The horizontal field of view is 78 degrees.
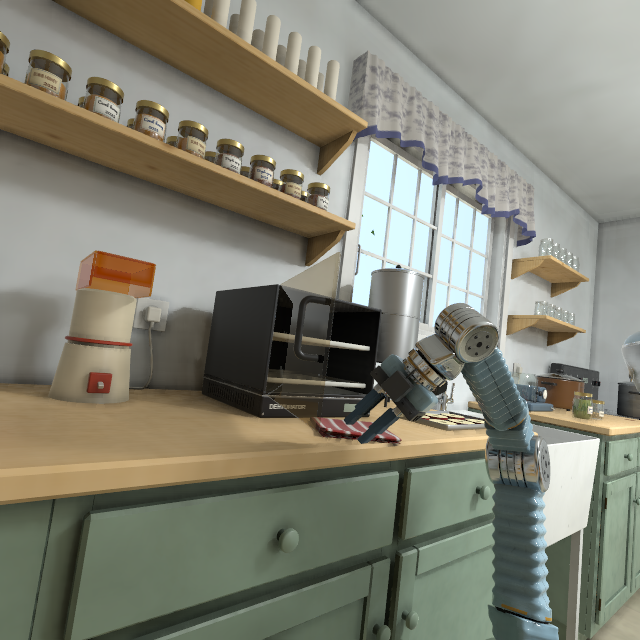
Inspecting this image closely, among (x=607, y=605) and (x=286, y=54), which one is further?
(x=607, y=605)

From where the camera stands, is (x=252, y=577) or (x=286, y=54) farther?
(x=286, y=54)

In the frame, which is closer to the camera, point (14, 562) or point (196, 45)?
point (14, 562)

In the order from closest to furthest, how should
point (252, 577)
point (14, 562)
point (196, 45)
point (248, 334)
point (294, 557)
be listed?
point (14, 562)
point (252, 577)
point (294, 557)
point (248, 334)
point (196, 45)

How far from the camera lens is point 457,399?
2005mm

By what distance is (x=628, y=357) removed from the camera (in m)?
0.62

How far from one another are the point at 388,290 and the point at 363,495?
787 millimetres

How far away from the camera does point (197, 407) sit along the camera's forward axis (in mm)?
866

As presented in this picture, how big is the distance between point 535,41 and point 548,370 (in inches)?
78.00

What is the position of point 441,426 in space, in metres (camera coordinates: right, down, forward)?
(0.305, 0.267, 0.980)

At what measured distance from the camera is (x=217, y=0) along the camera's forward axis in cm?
98.3

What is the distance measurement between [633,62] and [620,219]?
191.9 cm

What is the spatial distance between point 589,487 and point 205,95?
1.92m

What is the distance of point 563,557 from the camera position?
5.378 ft

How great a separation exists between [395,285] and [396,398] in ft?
2.71

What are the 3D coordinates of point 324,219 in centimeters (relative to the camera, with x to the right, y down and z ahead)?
(1.4, -30.5, 118.3)

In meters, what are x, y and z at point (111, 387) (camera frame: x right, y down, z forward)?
(-0.424, 0.137, 0.795)

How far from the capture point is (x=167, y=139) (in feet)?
3.38

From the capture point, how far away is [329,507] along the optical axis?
0.66m

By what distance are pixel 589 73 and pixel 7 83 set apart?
2.16 metres

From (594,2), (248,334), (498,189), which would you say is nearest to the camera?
(248,334)

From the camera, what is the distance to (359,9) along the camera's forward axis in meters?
1.54

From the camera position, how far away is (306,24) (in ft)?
4.54
